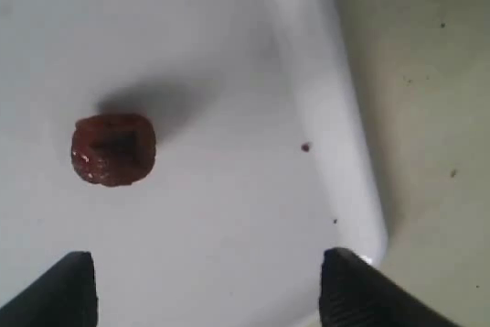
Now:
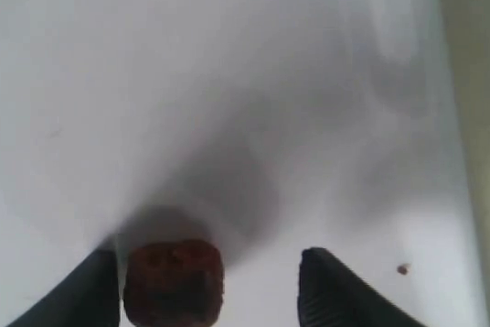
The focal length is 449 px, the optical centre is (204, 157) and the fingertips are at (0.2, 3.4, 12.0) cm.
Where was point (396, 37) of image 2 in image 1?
out of view
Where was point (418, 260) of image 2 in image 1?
[318, 138]
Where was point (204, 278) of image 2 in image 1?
[136, 136]
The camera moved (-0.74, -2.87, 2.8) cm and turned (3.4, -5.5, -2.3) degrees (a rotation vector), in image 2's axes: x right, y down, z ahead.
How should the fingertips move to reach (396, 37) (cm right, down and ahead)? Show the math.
Same point in image 1: out of view, so can't triangulate
Depth ≈ 11.3 cm
Right of the camera = (x - centre x) * depth / focal length = (396 - 204) * 11.3 / 449 = 4.8 cm
Down from the camera = (y - centre y) * depth / focal length = (37 - 157) * 11.3 / 449 = -3.0 cm
Offset = (right, down, depth) - fingertips = (4.8, -3.0, 11.3) - (0.2, 3.4, 12.0) = (4.6, -6.4, -0.7) cm
Between the fingers? no
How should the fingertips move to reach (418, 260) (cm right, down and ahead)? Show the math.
Same point in image 1: (318, 138)
Lens distortion: small
Corrected for the turn = (318, 138) rotated by (-3.4, 5.5, 2.3) degrees = (365, 170)
Parallax in y = 170 - 260 = -90 px
Pixels from centre = 170 - 157 = 13 px
Depth = (focal length * move down - pixels from centre * move ahead) / parallax = (449 * (-2.87) - 13 * 2.8) / (-90) = (-1288.63 - 36.4) / (-90) = -1325.03 / (-90) = 14.7 cm
Right of the camera = (x - centre x) * depth / focal length = (418 - 204) * 14.7 / 449 = 7.0 cm
Down from the camera = (y - centre y) * depth / focal length = (260 - 157) * 14.7 / 449 = 3.4 cm
Offset = (right, down, depth) - fingertips = (7.0, 3.4, 14.7) - (0.2, 3.4, 12.0) = (6.8, 0.0, 2.7) cm
Between the fingers? no
